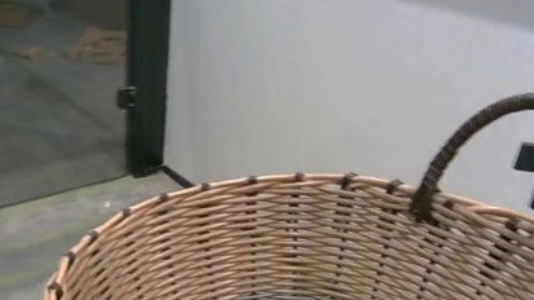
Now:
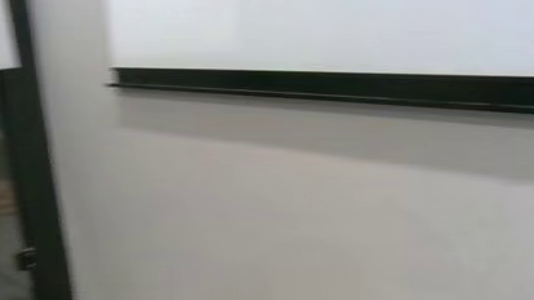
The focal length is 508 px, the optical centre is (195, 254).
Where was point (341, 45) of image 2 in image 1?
out of view
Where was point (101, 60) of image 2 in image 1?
out of view
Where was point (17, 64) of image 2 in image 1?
out of view
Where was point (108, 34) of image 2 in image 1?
out of view
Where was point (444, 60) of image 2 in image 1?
out of view
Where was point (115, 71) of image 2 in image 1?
out of view
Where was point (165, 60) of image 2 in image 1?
out of view
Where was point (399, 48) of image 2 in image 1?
out of view
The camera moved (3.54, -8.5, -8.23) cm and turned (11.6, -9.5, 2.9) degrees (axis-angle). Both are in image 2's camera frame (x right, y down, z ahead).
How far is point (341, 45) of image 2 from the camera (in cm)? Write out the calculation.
Same point in image 1: out of view, so can't triangulate
Depth by eye: about 100.2 cm
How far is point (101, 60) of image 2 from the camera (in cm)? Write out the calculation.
Same point in image 1: out of view, so can't triangulate
Depth by eye: about 150.7 cm
